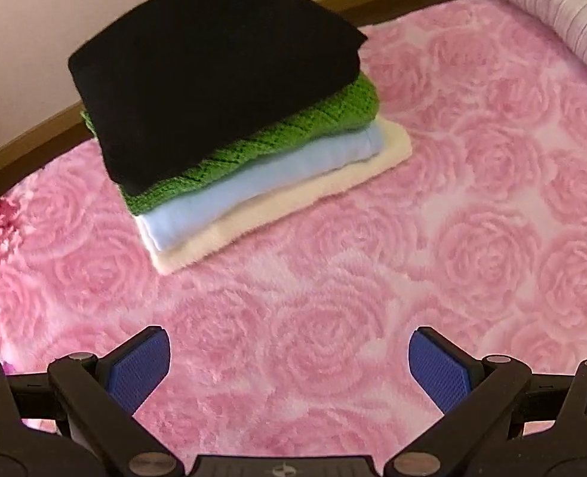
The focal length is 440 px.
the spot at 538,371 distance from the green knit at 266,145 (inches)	13.8
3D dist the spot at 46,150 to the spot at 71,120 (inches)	5.4
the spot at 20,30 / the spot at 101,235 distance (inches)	39.2
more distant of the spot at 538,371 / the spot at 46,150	spot at 46,150
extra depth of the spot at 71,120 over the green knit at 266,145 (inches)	38.2
